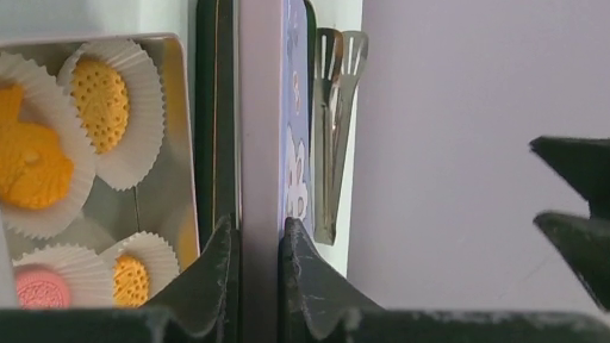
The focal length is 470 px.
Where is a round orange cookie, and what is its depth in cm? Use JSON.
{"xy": [99, 88], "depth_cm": 23.9}
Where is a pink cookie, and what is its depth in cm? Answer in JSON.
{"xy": [41, 288], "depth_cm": 22.7}
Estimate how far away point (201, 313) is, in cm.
7.3
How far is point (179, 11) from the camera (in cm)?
31.1
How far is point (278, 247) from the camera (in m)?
0.119
